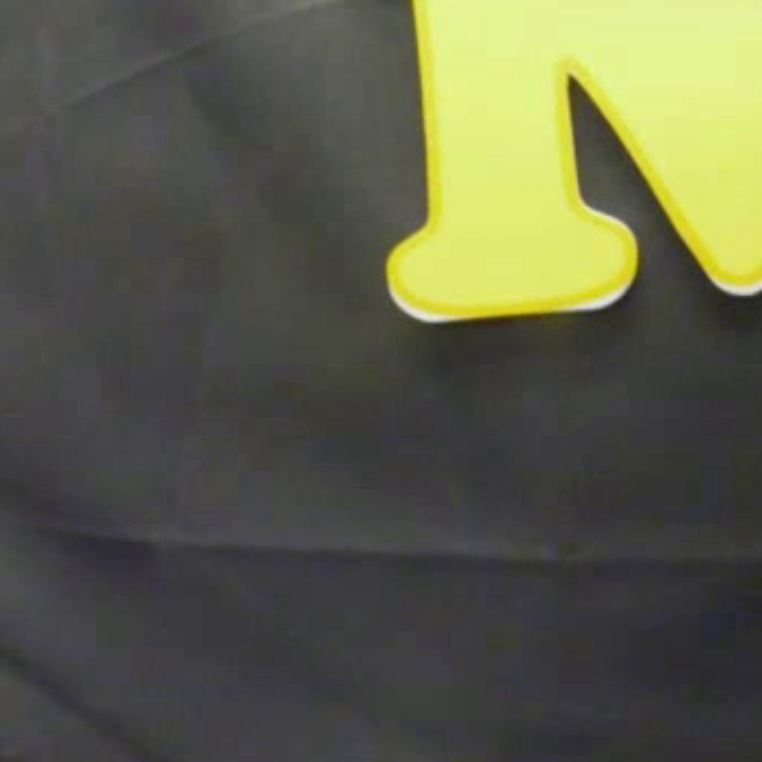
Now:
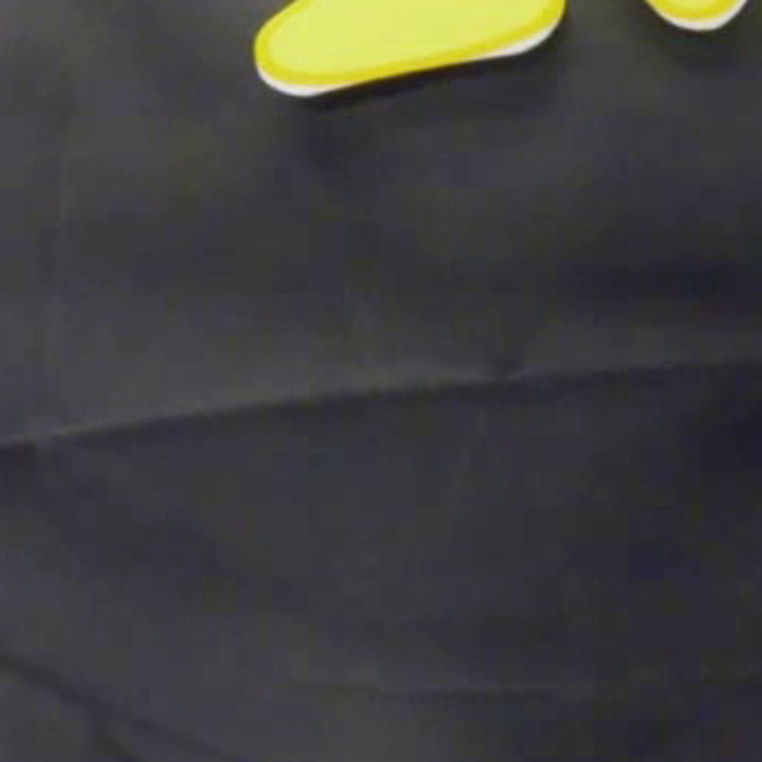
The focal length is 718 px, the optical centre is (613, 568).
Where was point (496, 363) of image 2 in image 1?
[561, 543]
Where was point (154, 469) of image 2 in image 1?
[261, 584]
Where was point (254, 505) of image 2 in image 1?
[345, 624]
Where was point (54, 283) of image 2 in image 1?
[189, 419]
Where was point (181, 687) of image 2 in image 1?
[246, 757]
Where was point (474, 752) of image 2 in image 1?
out of view
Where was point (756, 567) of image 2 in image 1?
[761, 712]
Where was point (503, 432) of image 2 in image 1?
[561, 594]
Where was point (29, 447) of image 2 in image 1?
[148, 545]
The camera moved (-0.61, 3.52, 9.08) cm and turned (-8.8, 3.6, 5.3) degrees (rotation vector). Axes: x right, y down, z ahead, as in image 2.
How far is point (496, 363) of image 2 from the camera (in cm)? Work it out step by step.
Same point in image 1: (561, 543)
Lens distortion: too large to triangulate
Depth by eye ~ 33.2 cm
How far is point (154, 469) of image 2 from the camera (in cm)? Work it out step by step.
Same point in image 1: (261, 584)
Lens distortion: too large to triangulate
Depth by eye ~ 36.6 cm
